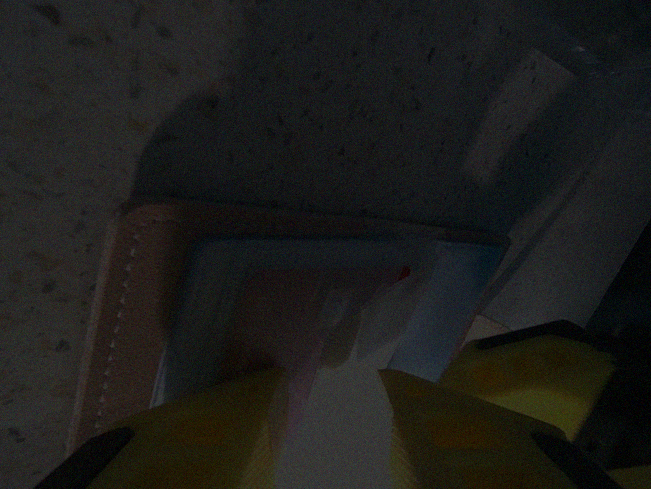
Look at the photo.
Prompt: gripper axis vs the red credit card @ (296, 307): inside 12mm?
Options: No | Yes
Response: No

